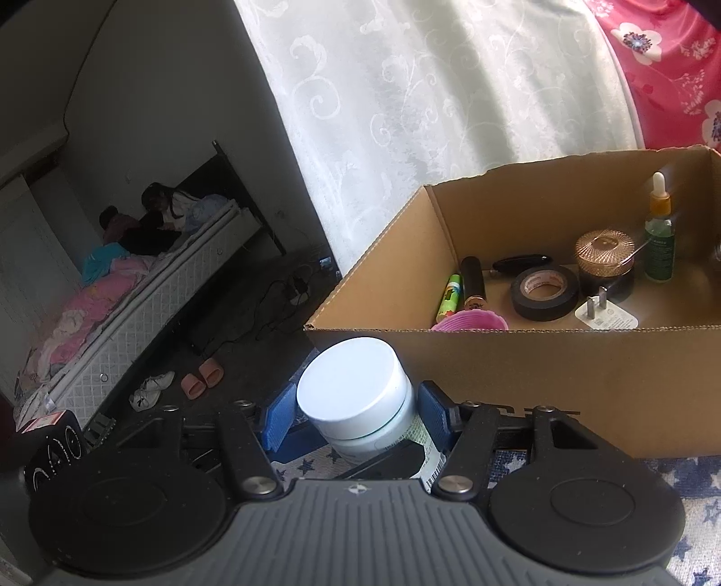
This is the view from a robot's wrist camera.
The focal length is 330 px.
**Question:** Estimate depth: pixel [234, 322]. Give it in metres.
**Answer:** Around 1.789 metres

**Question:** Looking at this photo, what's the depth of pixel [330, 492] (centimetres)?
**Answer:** Around 5.7 centimetres

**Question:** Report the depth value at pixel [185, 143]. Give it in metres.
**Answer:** Around 1.986 metres

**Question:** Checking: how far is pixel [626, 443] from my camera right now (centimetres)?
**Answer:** Around 12.6 centimetres

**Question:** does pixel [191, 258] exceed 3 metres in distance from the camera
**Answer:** No

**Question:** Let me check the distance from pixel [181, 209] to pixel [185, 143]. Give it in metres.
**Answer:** Around 0.498 metres

